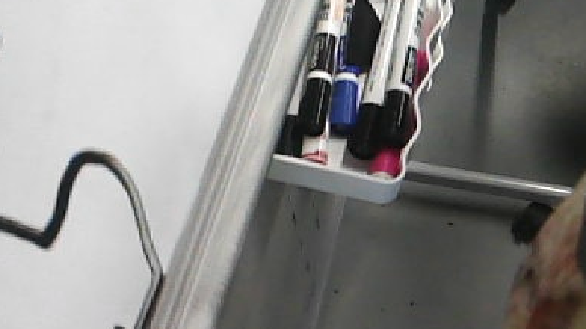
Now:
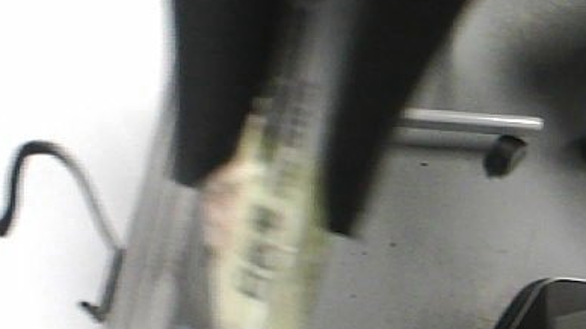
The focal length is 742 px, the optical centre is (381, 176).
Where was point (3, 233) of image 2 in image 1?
[48, 245]
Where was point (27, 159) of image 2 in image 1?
[81, 168]
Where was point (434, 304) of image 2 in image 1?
out of view
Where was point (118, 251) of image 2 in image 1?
[159, 277]
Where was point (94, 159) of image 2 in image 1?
[145, 178]
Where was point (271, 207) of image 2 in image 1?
moved
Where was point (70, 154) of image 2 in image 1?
[123, 169]
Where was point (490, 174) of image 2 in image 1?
[517, 240]
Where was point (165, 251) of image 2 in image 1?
[207, 281]
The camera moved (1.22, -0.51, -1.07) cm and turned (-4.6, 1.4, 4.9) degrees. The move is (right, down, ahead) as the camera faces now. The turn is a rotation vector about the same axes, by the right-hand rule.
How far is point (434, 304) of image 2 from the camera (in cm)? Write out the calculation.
Match in image 1: out of view, so can't triangulate
Depth ≈ 108.2 cm
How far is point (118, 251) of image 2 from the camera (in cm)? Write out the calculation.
Match in image 1: (159, 277)
Lens distortion: small
Without the rotation = (159, 277) rotated by (4.6, -1.4, -4.9) degrees = (148, 237)
Parallax in x = 148 − 118 = 30 px
Pixels from centre = 148 − 381 = -233 px
Depth = (focal length × move right − pixels from centre × move ahead) / parallax = (742 × 1.22 − (-233) × (-1.07)) / 30 = (905.24 − 249.31) / 30 = 655.93 / 30 = 21.9 cm
